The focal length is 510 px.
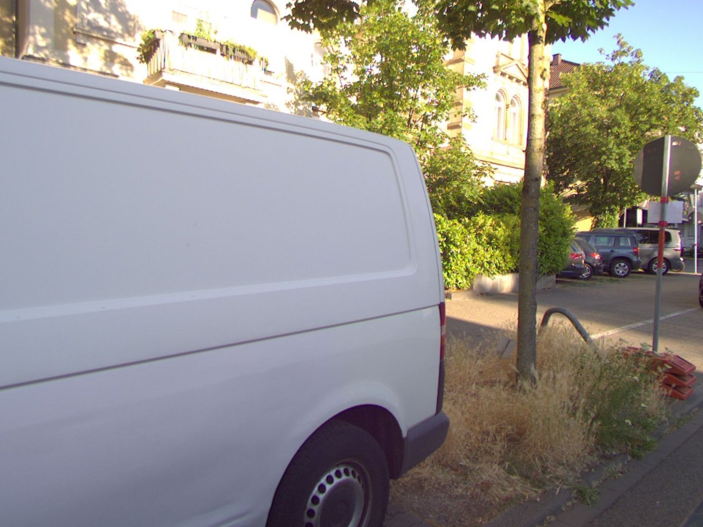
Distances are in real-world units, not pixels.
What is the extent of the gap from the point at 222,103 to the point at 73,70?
21.8 inches

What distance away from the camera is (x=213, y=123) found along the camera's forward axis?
5.43ft

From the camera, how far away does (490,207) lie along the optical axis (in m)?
14.3

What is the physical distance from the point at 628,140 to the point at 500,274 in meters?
16.3

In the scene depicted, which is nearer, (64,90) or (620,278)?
(64,90)

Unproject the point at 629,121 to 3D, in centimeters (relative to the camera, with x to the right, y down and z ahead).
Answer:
(1204, -600, 2277)

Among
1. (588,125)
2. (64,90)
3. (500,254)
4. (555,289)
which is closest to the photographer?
(64,90)

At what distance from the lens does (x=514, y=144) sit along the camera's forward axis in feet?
78.9

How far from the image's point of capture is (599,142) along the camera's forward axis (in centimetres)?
2467

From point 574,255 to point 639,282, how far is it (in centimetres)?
269

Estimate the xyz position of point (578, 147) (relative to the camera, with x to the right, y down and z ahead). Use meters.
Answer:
(11.31, -5.62, 26.17)

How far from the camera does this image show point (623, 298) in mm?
12377

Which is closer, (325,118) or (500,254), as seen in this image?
(325,118)

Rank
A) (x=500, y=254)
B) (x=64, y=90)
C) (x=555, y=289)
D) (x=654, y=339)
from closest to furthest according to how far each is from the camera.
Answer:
(x=64, y=90)
(x=654, y=339)
(x=500, y=254)
(x=555, y=289)

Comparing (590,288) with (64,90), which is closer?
(64,90)

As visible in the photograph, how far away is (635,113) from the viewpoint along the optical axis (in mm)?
28176

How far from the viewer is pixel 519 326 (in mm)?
8232

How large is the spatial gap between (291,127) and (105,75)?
667 millimetres

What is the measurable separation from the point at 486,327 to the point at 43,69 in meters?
7.39

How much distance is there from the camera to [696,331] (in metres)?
8.54

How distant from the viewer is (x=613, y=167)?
26.1 m

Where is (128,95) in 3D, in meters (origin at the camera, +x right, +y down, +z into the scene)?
(-0.67, -0.48, 1.45)

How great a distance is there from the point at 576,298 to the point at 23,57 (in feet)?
39.4
